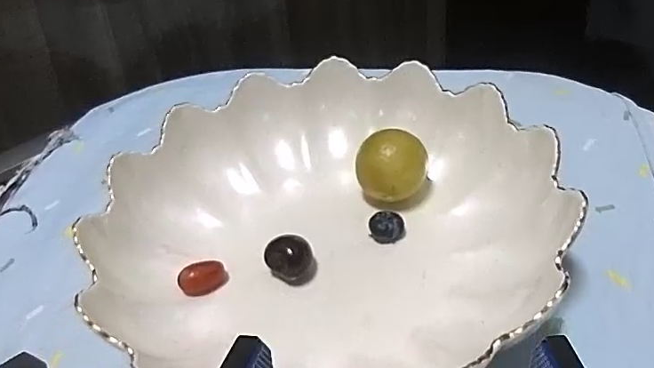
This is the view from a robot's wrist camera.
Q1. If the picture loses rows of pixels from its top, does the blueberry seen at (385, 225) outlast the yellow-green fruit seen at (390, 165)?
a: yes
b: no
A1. a: yes

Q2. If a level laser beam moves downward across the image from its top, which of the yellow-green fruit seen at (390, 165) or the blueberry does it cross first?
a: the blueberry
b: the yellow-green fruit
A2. b: the yellow-green fruit

